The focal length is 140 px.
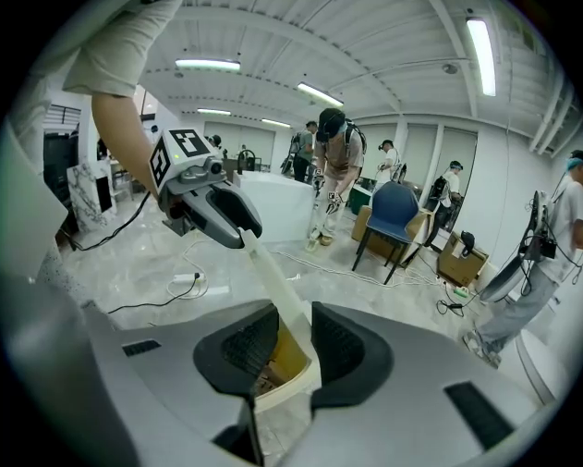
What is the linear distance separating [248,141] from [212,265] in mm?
6525

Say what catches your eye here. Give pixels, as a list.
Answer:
- lid (273, 283)

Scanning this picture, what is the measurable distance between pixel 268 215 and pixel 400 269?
1.511 metres

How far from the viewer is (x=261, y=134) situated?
548.3 cm

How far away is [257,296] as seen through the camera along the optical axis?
78.2 cm

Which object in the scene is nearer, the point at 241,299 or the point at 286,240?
the point at 241,299

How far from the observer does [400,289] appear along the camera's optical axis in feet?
3.228

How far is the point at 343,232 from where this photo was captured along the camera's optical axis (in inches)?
77.76

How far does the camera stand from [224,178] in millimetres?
220

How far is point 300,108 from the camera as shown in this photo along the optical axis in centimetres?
384.7

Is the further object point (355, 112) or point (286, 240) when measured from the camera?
point (355, 112)

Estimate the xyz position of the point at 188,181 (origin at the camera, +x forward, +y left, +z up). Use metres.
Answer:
(0.159, 0.139, 0.070)

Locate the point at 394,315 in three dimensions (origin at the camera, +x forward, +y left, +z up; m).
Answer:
(0.739, -0.705, -0.562)

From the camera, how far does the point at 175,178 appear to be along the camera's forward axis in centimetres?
15.1

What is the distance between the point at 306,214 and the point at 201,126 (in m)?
6.717

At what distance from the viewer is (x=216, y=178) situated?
20.2cm

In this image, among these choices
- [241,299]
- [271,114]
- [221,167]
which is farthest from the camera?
[271,114]

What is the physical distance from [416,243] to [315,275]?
3.617 ft
